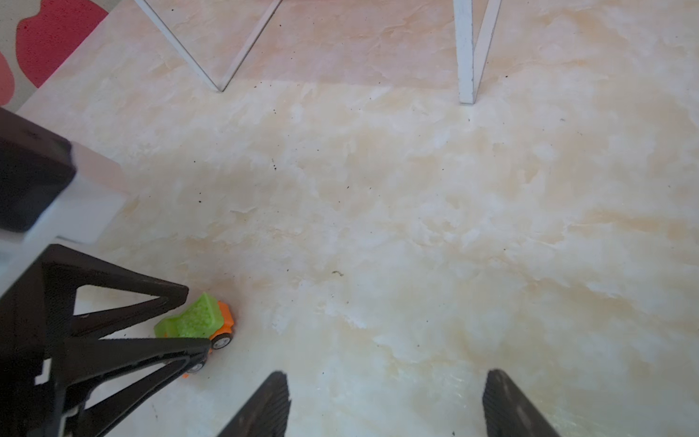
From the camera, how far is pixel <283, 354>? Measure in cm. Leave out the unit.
22.3
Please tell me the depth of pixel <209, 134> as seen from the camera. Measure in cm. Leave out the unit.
35.6
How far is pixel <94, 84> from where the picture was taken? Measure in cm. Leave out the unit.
49.8
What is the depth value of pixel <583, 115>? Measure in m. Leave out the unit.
0.211
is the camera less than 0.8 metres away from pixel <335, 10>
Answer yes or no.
yes
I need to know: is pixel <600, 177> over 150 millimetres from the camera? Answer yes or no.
yes
